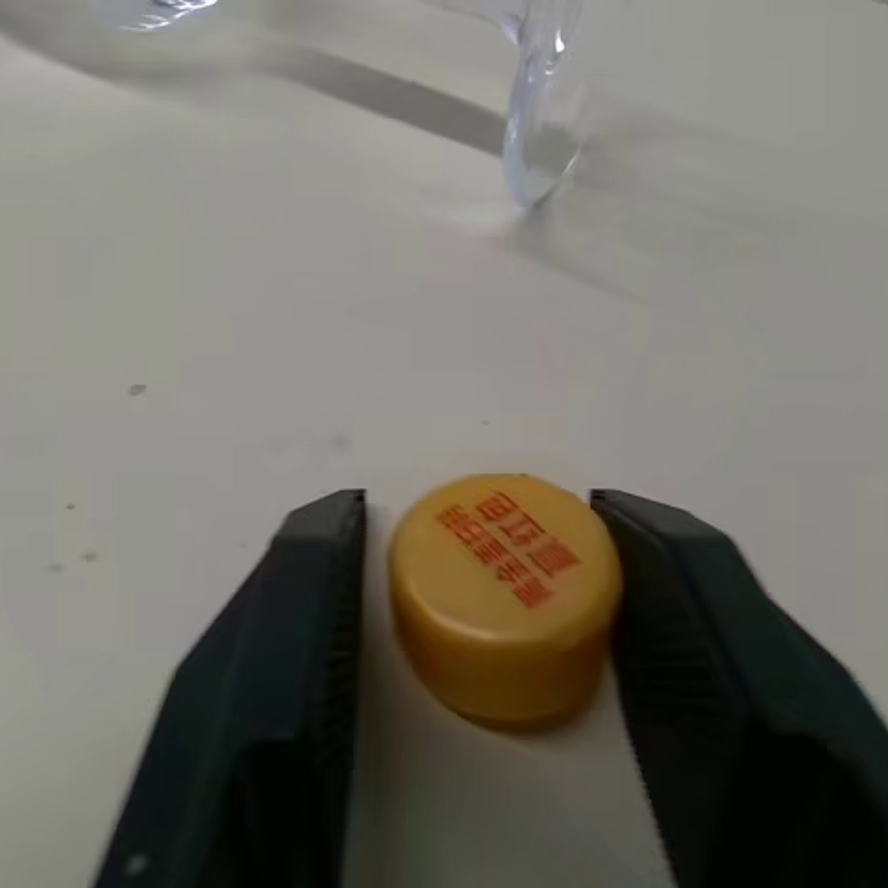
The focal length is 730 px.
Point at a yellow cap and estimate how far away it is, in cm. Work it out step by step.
Pixel: (504, 592)
Edge pixels: (505, 474), (505, 731)
Span in pixels = 731 - 474 = 257 px
True span: about 3.3 cm
Distance = focal length * true span / span in pixels = 730 * 3.3 / 257 = 9.4 cm
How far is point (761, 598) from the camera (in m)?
0.07
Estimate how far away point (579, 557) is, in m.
0.08
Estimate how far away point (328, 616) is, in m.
0.07
